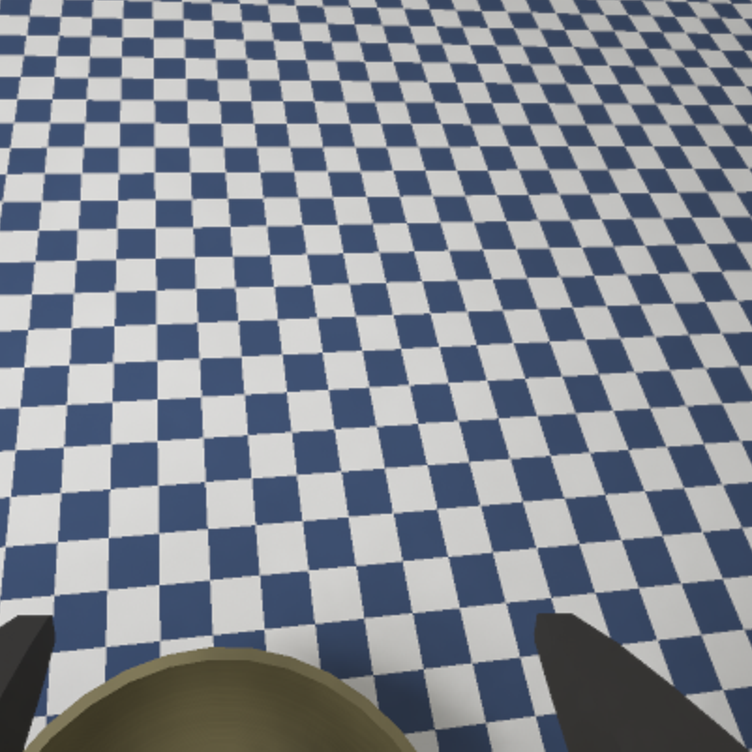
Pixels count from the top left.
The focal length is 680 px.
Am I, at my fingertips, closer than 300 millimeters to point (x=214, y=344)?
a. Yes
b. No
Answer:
a
